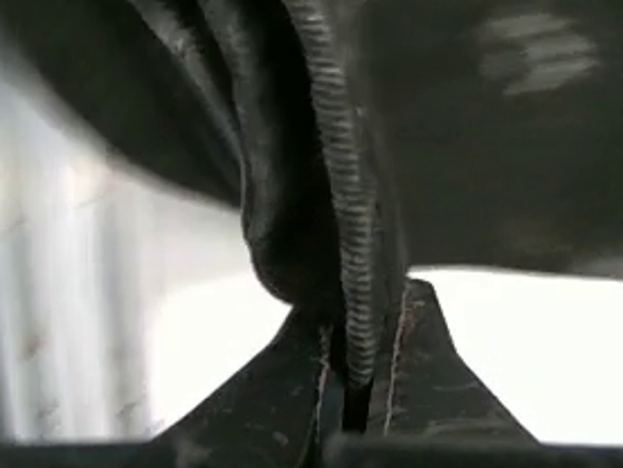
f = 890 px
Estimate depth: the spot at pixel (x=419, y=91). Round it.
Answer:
0.31 m from the camera.
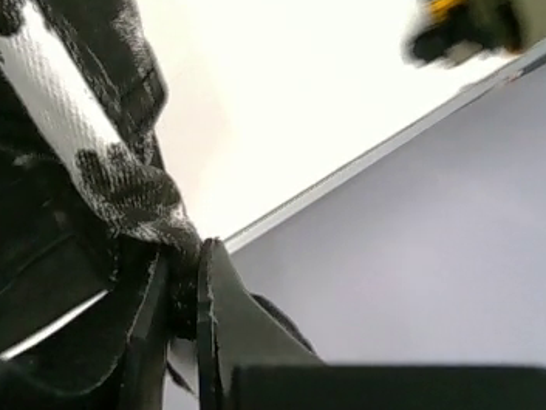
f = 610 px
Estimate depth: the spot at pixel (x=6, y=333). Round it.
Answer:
0.27 m from the camera.
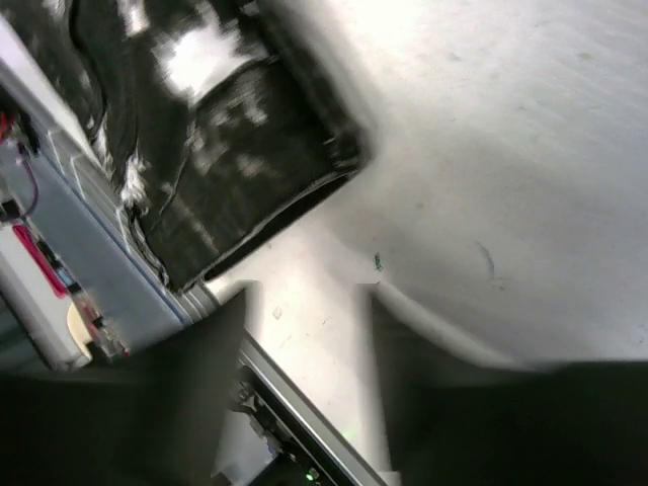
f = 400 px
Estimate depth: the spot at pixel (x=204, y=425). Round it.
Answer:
0.07 m from the camera.
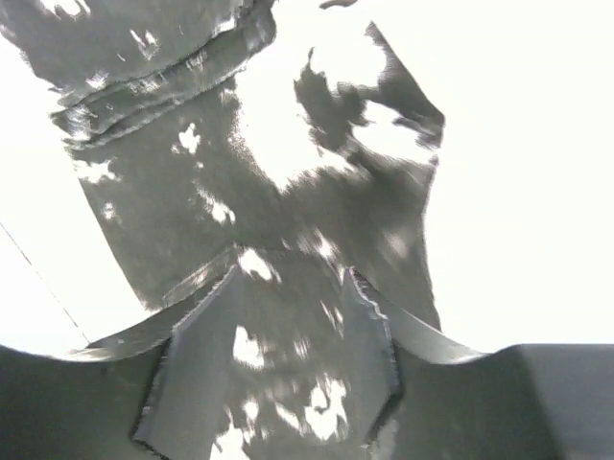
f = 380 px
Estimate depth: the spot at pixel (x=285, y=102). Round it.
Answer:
0.21 m from the camera.
